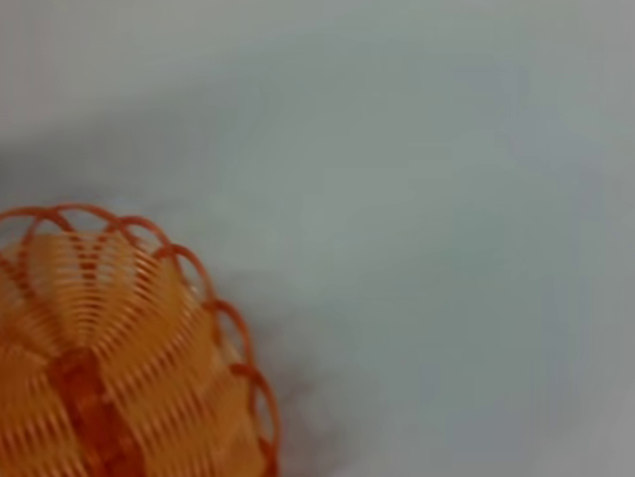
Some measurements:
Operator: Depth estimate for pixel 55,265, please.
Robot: The depth is 13.2 inches.
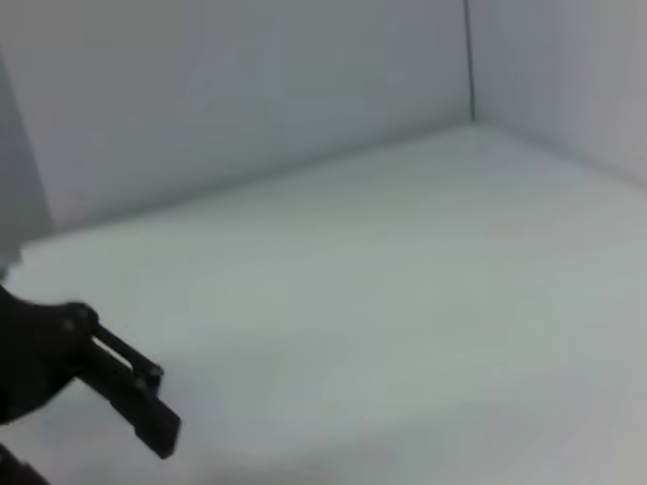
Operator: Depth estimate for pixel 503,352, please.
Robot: The depth is 20.2 inches.
